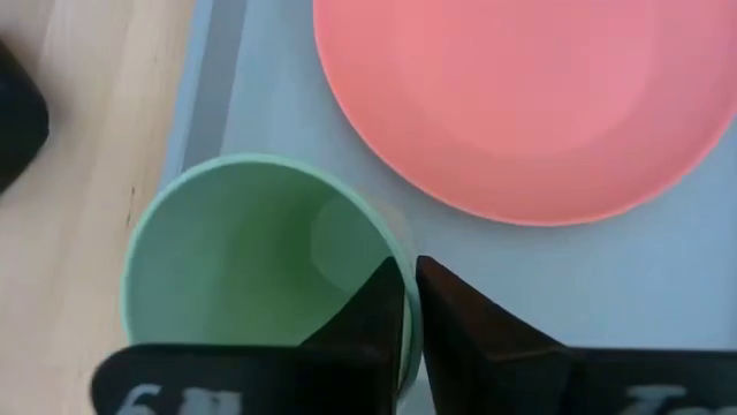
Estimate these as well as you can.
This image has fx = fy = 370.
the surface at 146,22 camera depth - 233 mm
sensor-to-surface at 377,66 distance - 221 mm
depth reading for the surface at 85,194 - 217 mm
